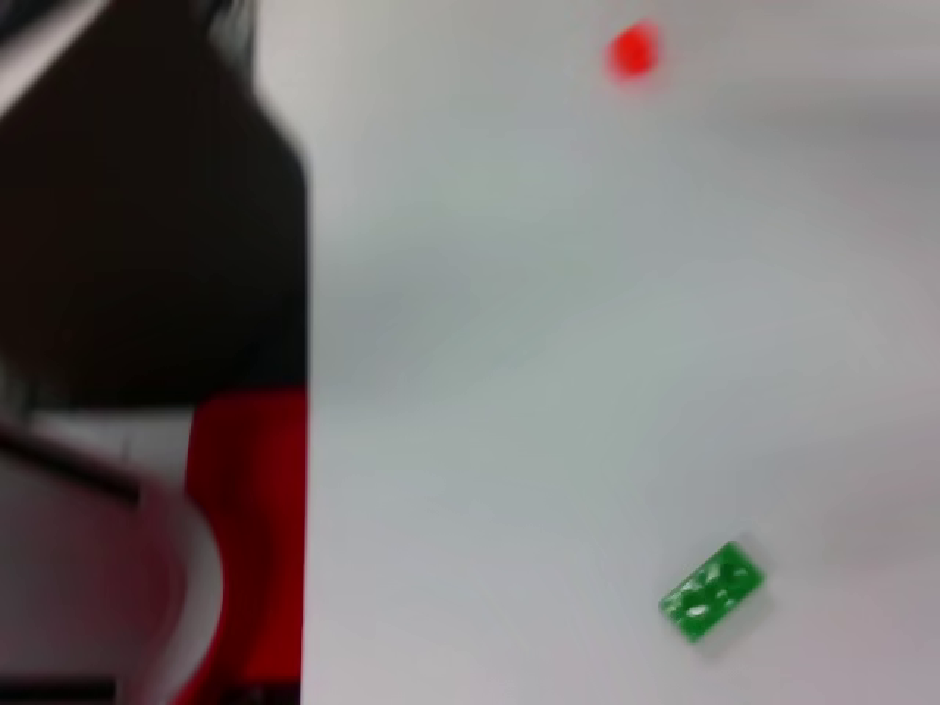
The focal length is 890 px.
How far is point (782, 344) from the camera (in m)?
0.320
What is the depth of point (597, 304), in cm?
33.6
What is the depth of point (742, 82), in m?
0.362
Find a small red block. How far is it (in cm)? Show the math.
Position in the image: (635, 50)
Edge pixels: (611, 68), (657, 38)
Size in pixels = √((657 - 611)² + (68 - 38)²) = 55 px
Physical size ≈ 2.3 cm
Depth = focal length · physical size / size in pixels = 890 · 2.3 / 55 = 37.2 cm
